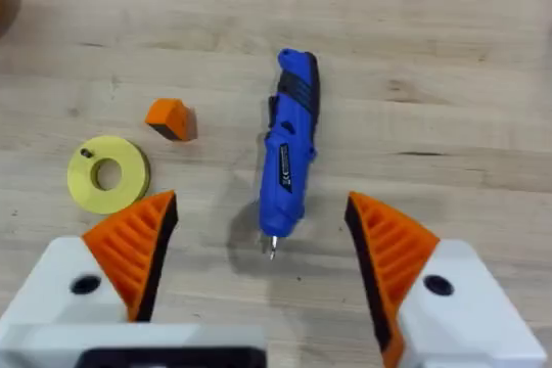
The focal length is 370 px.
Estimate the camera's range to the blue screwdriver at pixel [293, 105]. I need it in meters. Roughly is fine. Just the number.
0.40

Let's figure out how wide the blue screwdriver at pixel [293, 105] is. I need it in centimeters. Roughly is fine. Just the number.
5

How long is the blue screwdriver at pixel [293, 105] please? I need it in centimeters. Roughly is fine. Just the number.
20

